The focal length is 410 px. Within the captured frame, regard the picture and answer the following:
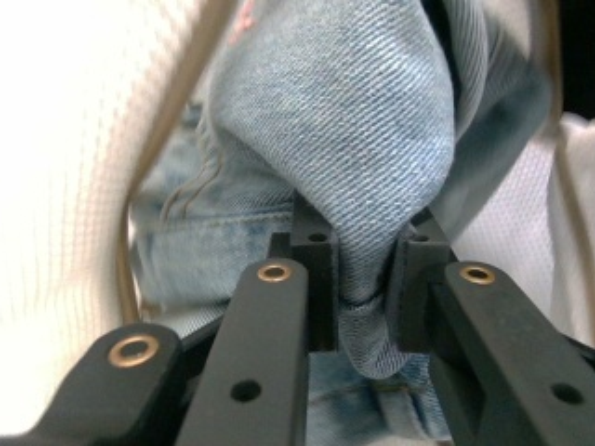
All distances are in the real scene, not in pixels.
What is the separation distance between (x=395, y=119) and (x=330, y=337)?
0.165ft

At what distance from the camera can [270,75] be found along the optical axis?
0.316 feet

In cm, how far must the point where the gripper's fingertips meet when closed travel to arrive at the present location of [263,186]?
3.4

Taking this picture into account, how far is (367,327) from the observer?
4.01 inches

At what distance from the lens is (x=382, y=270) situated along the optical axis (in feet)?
0.312

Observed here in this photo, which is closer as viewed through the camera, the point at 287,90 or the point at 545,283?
the point at 287,90

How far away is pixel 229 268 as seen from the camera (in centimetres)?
13.2

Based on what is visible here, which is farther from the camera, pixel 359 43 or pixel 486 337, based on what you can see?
pixel 359 43

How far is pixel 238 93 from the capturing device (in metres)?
0.102

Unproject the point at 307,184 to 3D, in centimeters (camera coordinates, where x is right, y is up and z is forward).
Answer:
(0.3, 0.9, 9.4)

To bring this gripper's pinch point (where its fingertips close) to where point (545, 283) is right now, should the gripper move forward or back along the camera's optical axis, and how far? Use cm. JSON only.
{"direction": "forward", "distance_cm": 9.2}

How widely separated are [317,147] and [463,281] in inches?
1.68

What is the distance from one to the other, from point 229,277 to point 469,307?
8.4 centimetres

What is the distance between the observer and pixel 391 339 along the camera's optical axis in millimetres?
96

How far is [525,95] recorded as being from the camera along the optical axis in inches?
6.07

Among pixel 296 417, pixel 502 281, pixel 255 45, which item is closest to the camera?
pixel 296 417

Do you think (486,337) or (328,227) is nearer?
(486,337)

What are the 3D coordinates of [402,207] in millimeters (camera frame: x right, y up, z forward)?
(24, 4, 90)

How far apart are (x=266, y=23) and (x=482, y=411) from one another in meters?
0.101

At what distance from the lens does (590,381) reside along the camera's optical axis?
50 mm

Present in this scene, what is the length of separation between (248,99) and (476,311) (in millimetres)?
71

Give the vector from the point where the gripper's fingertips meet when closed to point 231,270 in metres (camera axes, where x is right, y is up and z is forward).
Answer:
(-0.039, -0.013, 0.021)

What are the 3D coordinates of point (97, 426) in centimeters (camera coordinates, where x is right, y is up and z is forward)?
(-2.4, -2.4, 4.9)

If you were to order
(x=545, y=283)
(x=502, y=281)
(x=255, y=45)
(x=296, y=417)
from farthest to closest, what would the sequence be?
(x=545, y=283) → (x=255, y=45) → (x=502, y=281) → (x=296, y=417)

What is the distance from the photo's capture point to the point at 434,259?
0.084 m

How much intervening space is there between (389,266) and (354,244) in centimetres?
1.1

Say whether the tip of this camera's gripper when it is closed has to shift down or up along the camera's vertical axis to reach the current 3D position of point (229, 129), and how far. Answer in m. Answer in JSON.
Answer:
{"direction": "up", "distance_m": 0.026}
